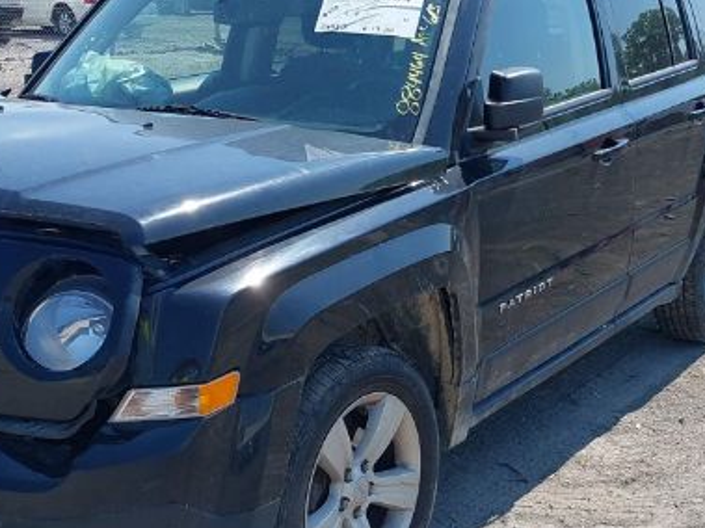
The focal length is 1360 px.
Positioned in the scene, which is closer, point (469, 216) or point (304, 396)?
point (304, 396)

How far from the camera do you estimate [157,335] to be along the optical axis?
325 cm

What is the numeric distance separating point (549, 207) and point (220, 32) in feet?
4.36

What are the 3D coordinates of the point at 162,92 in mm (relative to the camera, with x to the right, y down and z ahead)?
(-653, -594, 4722)

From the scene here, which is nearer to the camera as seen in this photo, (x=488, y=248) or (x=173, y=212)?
(x=173, y=212)

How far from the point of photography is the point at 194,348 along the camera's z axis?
3.25 meters

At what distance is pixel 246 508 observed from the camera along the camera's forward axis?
3399 millimetres

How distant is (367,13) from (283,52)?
32 centimetres

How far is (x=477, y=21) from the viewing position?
4.55 meters

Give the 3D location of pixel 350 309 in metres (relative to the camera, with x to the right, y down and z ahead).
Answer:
(0.00, 0.12, 3.68)

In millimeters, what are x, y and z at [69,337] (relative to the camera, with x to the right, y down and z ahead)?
(-684, 178, 3309)

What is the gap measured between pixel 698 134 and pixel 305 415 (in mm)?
3159

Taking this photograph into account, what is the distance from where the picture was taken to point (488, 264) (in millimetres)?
4445

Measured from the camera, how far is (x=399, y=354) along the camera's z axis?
399 centimetres

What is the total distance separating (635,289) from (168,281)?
291 centimetres

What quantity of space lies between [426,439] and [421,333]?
0.33 m

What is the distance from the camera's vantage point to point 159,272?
331 centimetres

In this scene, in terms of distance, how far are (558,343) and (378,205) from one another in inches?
55.1

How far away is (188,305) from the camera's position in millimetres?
3279

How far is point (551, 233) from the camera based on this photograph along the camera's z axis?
4828 millimetres

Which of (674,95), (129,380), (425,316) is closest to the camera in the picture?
(129,380)

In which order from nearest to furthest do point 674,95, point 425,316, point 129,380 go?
point 129,380 → point 425,316 → point 674,95

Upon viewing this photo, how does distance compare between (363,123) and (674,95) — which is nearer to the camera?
(363,123)
